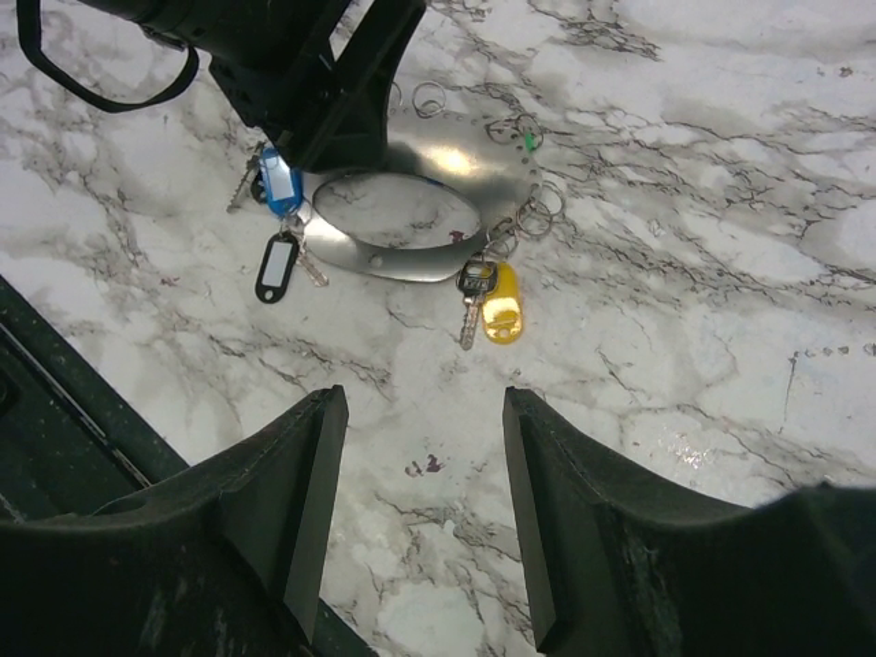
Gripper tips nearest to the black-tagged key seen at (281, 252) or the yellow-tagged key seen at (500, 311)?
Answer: yellow-tagged key
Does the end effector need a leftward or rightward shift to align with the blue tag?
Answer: left
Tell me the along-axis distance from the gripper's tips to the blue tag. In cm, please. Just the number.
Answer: 21.9
